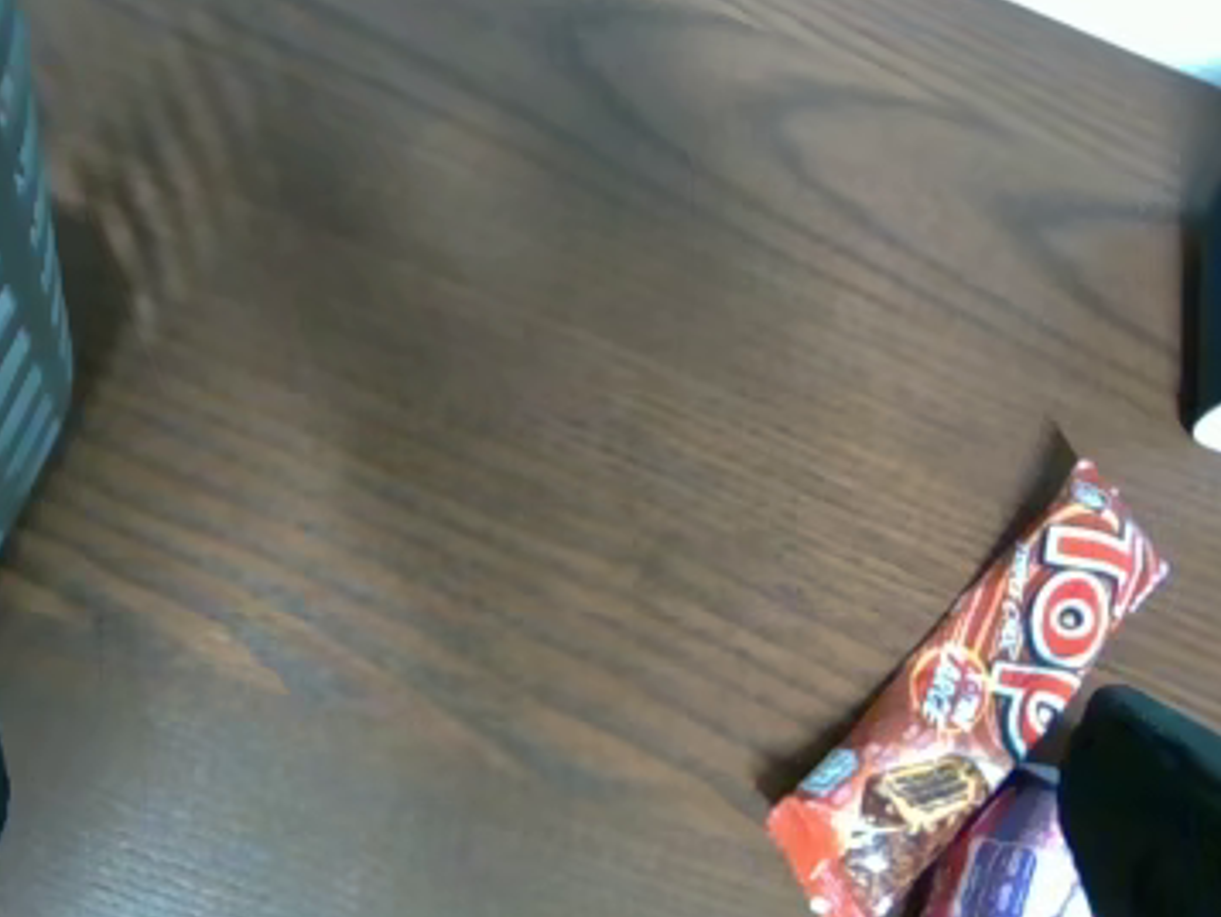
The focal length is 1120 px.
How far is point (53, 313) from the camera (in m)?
0.28
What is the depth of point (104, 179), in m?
0.36
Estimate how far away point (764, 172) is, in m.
0.41
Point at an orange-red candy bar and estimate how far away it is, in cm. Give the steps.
Pixel: (983, 689)
Opposite edges: (808, 895), (1132, 525)
Size in the image = sqrt((1132 - 808)^2 + (895 - 525)^2) = 492 px
True size ≈ 16.2 cm
Distance = focal length * true size / size in the image = 1120 * 16.2 / 492 = 36.9 cm
